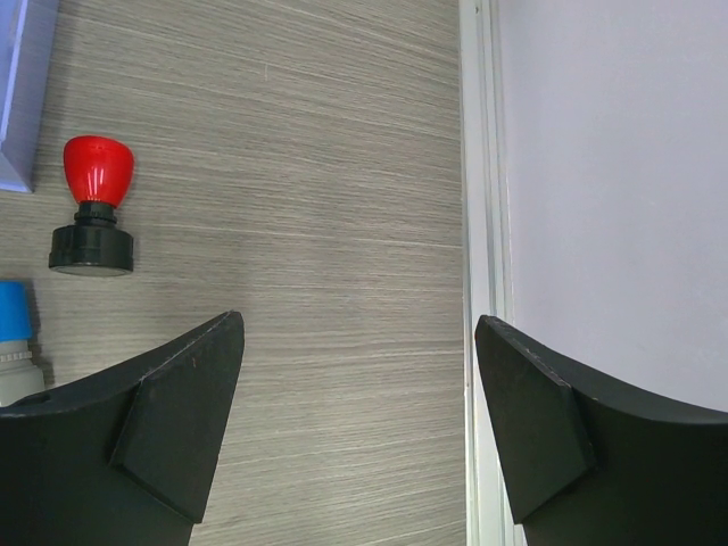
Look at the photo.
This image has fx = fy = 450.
The blue cap is positioned to the gripper's left.
The blue cap lies ahead of the gripper tips, along the gripper axis, by two inches.
